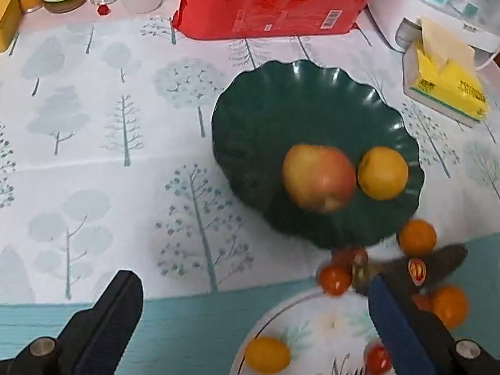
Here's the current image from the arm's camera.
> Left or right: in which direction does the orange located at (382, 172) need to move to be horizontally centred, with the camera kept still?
left
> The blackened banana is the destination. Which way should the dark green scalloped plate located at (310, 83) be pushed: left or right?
right
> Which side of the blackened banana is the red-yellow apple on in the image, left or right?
left
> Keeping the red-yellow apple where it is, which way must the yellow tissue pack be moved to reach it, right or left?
left
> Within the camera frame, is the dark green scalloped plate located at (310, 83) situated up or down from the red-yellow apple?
up
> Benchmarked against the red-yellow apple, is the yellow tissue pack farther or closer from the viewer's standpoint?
farther
